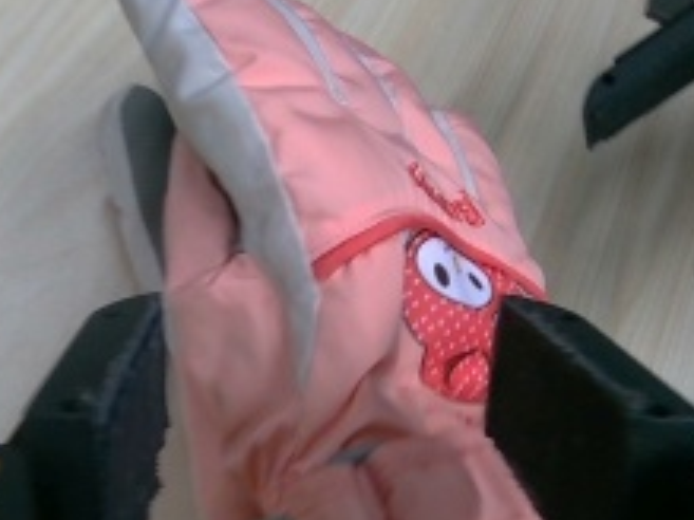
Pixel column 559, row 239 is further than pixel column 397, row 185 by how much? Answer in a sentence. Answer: The difference in camera distance, pixel column 559, row 239 minus pixel column 397, row 185, is 0.128 m.
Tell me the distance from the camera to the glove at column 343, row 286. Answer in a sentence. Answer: The distance from the camera to the glove at column 343, row 286 is 0.122 m.
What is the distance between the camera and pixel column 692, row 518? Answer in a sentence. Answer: Pixel column 692, row 518 lies at roughly 0.071 m from the camera.
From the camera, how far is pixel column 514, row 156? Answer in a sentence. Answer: The camera sees pixel column 514, row 156 at a depth of 0.279 m.
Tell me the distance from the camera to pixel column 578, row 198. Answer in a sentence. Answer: As far as I can tell, pixel column 578, row 198 is 0.279 m from the camera.
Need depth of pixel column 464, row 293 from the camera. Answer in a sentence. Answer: The range from the camera to pixel column 464, row 293 is 0.146 m.
